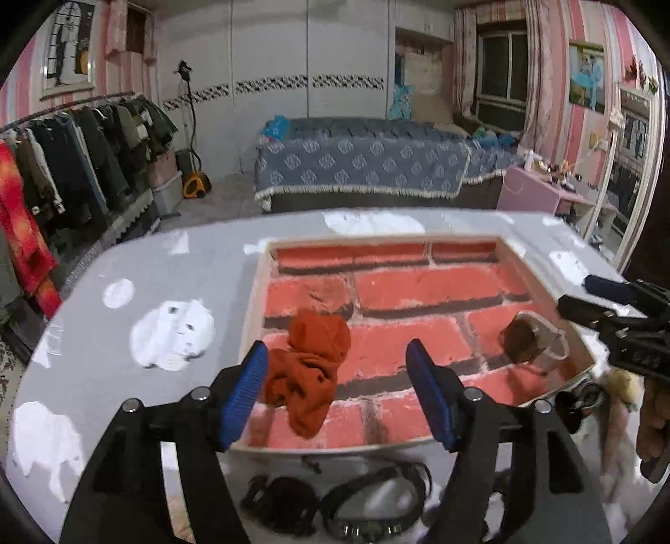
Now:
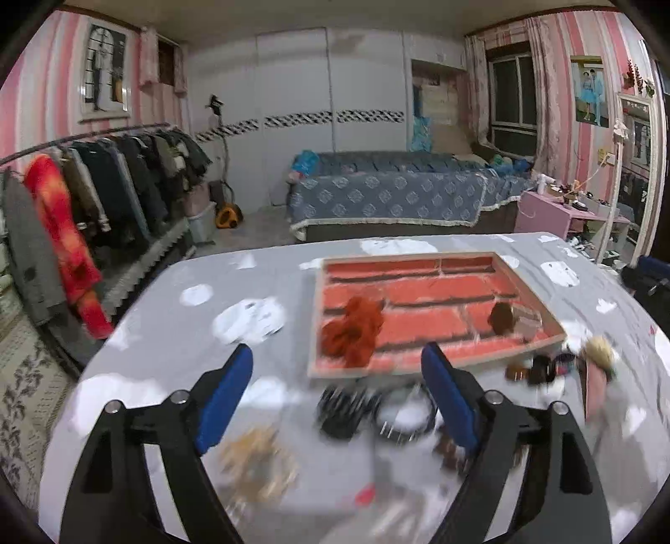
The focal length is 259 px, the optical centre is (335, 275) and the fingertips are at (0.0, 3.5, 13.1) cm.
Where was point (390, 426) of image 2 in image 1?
[355, 529]
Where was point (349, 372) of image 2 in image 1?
[292, 446]
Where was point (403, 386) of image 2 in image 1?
[377, 470]
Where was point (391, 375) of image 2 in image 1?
[358, 448]
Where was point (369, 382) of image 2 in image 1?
[325, 459]
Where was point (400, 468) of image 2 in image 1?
out of view
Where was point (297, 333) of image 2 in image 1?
[226, 357]
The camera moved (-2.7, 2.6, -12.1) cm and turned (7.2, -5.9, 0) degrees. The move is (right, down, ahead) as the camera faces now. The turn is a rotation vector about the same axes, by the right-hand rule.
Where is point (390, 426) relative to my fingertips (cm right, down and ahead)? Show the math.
In image 1: (355, 529)
Lens distortion: too large to triangulate
Depth ≈ 20.4 cm
Right of the camera ≈ 5.0 cm
Down from the camera ≈ 13.9 cm
From the fingertips = (right, down, depth) - fingertips = (5.0, 13.9, 20.4) - (0.0, 3.5, 13.1) = (5.0, 10.4, 7.3) cm
Between the fingers? no
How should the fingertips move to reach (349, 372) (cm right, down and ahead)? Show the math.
In image 1: (292, 446)
Lens distortion: too large to triangulate
Depth ≈ 23.9 cm
Right of the camera ≈ 1.4 cm
Down from the camera ≈ 9.5 cm
From the fingertips = (right, down, depth) - fingertips = (1.4, 9.5, 23.9) - (0.0, 3.5, 13.1) = (1.4, 6.0, 10.8) cm
Between the fingers? no
